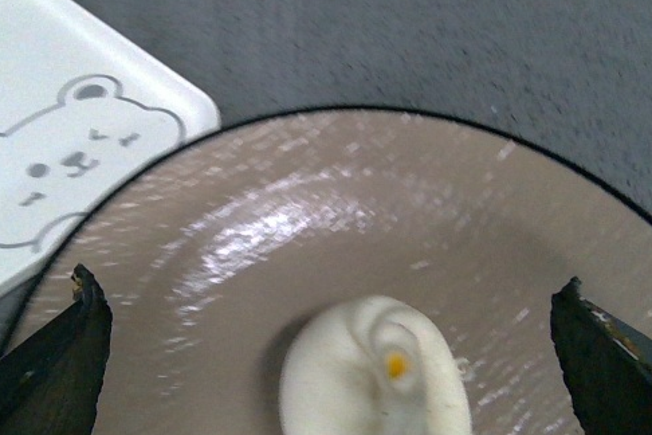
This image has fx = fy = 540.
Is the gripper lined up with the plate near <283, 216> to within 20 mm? No.
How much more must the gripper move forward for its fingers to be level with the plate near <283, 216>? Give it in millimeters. 99 mm.
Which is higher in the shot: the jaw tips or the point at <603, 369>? The jaw tips.
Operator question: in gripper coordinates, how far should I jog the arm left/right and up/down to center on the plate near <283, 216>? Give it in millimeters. Left 6 mm, down 41 mm.
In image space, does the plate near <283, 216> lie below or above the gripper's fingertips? Above.
